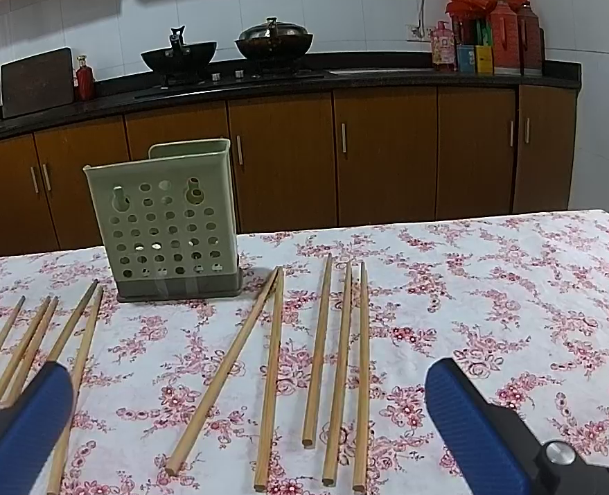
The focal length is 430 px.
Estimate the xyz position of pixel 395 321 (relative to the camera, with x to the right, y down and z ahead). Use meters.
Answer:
(0.080, 0.063, 0.360)

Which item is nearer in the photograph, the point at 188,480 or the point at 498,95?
the point at 188,480

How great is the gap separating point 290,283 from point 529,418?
0.261m

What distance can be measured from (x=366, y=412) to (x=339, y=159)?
1.348m

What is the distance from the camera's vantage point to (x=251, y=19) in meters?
1.769

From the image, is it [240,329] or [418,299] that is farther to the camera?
[418,299]

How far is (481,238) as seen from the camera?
51.2cm

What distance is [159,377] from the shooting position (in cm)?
29.6

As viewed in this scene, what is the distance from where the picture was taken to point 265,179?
1529 mm

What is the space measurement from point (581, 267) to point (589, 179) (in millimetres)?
1528

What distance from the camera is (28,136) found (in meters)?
1.315

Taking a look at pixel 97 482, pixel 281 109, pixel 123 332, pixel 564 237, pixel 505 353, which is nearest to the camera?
pixel 97 482

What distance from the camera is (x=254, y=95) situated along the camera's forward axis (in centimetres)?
140.3

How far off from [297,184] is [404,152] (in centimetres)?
42.4

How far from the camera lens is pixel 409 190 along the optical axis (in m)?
1.622

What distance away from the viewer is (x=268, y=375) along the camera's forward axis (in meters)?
0.297

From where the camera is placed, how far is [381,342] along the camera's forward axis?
13.06 inches

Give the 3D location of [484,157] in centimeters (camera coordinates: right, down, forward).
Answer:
(74.1, -36.2, 160.1)

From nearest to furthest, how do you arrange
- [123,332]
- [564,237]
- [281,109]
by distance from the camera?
[123,332]
[564,237]
[281,109]

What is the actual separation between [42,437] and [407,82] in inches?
62.22

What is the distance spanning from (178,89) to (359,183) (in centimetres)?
76.3

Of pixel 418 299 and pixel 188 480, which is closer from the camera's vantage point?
pixel 188 480

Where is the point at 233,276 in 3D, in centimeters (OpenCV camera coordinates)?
(-6.8, 2.8, 40.0)
